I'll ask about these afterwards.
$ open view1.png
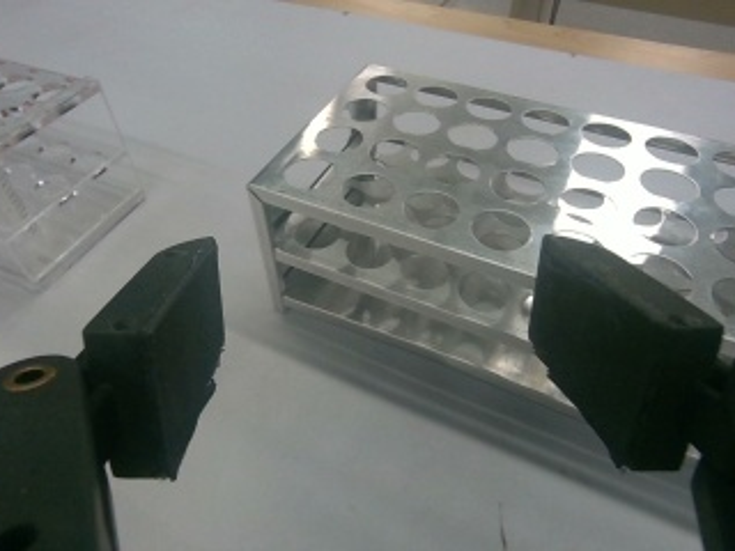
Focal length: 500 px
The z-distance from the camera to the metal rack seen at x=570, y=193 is 174 millimetres.
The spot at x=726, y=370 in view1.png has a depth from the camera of 70 millimetres.
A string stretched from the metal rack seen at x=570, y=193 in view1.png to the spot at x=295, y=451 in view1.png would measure 136 millimetres.
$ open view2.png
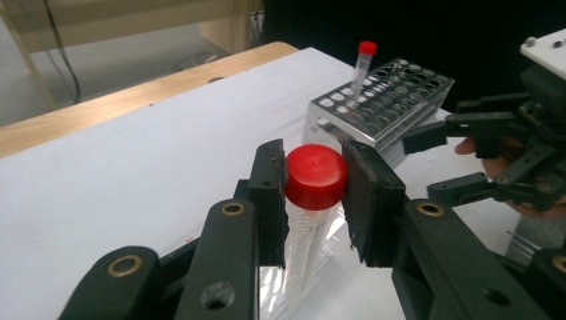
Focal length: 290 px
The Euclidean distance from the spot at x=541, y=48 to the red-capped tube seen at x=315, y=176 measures 227 millimetres.
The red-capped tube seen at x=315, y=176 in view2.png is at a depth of 93 millimetres.
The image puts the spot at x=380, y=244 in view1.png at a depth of 181 millimetres.
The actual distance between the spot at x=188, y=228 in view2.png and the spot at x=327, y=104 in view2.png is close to 228 millimetres.
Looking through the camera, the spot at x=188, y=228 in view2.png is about 312 millimetres away.
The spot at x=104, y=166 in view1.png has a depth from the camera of 249 millimetres.
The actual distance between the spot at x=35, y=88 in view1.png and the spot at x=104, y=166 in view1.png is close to 45 millimetres.
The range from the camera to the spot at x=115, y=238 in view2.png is 296 millimetres.
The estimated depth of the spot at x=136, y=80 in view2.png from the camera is 1790 millimetres.
